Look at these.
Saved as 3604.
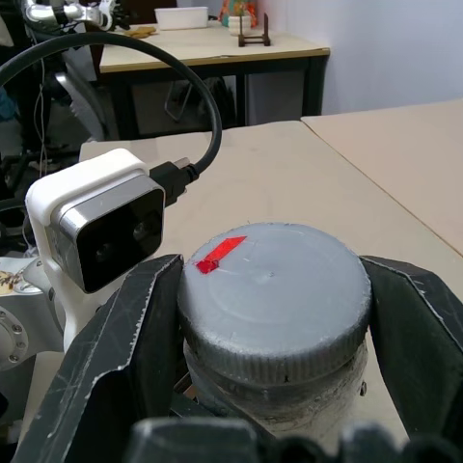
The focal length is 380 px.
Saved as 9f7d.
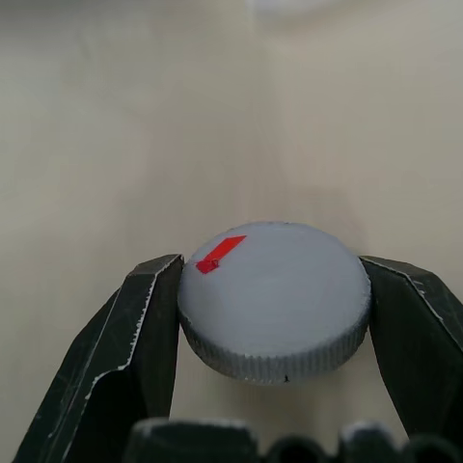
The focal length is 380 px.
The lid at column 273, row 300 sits 85 mm from the camera.
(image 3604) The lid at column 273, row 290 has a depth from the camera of 89 mm.
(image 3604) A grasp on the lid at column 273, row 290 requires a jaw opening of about 44 mm.
